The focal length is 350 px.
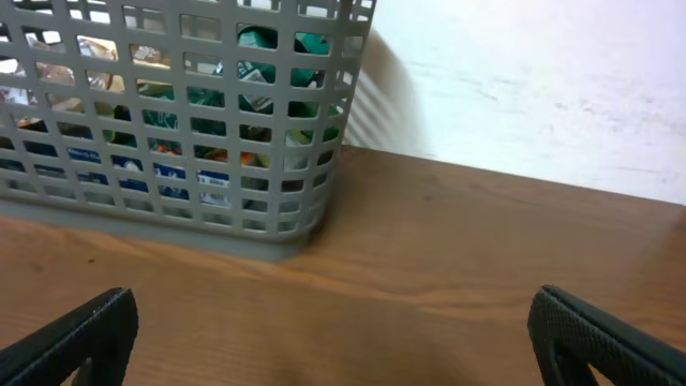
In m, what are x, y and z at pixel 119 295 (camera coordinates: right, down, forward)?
(-0.055, 0.026, 0.086)

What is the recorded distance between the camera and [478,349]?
0.292 meters

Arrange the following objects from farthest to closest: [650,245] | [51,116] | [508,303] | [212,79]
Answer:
[650,245] → [508,303] → [51,116] → [212,79]

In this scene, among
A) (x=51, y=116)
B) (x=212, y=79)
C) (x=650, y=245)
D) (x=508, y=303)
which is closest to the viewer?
(x=212, y=79)

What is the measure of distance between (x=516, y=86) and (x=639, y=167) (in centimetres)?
26.2

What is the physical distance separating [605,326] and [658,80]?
2.102 feet

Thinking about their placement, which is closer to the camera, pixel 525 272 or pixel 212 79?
pixel 212 79

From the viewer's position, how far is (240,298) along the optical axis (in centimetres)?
30.4

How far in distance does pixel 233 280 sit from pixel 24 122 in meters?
0.213

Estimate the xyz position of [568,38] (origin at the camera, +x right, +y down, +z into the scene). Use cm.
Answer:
(33.3, -22.3, 50.1)

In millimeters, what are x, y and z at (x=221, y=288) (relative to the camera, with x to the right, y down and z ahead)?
(-106, 87, 310)

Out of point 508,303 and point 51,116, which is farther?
point 508,303

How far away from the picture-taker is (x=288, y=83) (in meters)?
0.230

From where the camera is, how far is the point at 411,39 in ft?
1.743

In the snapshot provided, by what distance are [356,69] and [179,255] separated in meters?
0.242

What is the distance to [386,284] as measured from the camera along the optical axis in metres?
0.343

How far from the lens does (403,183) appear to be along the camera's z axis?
0.531 meters

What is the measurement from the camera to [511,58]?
0.525m

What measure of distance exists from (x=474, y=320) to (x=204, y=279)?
0.251 m

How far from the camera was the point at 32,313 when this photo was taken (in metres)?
0.264

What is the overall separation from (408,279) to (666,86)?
1.675 ft

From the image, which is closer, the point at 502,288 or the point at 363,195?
the point at 502,288

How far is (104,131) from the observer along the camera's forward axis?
271 millimetres
